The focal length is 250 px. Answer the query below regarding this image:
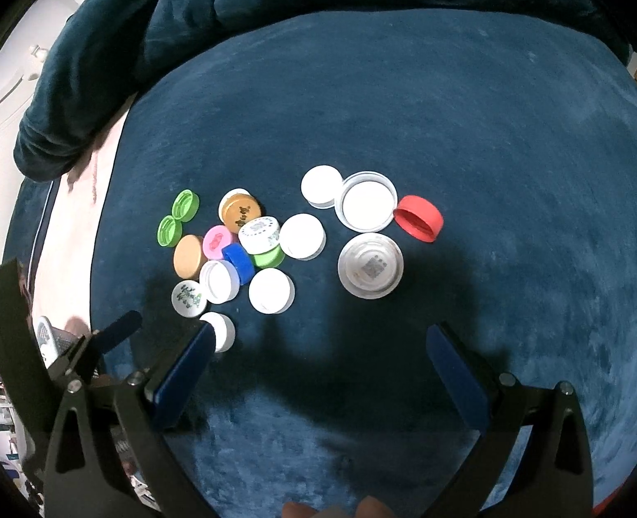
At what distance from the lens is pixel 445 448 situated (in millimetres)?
115

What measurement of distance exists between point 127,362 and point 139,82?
1.659 feet

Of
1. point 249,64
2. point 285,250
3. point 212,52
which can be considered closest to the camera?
point 285,250

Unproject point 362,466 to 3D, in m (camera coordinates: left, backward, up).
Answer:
(-0.031, -0.128, -0.141)

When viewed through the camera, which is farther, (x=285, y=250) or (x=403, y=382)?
(x=285, y=250)

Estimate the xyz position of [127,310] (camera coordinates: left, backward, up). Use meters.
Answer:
(0.219, -0.227, -0.059)

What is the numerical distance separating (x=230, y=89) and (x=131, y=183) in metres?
0.19

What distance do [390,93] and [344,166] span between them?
8.5 cm

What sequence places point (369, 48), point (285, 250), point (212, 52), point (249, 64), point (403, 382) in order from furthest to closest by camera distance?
point (212, 52)
point (249, 64)
point (369, 48)
point (285, 250)
point (403, 382)

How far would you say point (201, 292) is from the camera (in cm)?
17.5

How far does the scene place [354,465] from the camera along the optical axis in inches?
5.13

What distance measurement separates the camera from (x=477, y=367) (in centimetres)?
7.1

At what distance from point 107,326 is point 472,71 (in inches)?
19.88

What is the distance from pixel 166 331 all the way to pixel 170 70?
1.532 ft

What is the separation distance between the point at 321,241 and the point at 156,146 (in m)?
0.28

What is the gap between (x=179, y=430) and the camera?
0.17 metres

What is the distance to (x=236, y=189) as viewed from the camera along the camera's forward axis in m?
0.20

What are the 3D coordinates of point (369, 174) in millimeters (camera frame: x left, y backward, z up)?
(-34, -159, 56)

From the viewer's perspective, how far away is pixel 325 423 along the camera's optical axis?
14.3 centimetres

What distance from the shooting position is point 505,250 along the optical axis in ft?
0.43

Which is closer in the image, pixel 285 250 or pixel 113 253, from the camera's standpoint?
pixel 285 250

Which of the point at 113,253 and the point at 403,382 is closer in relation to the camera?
the point at 403,382

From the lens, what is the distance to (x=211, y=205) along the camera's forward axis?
20.9 cm
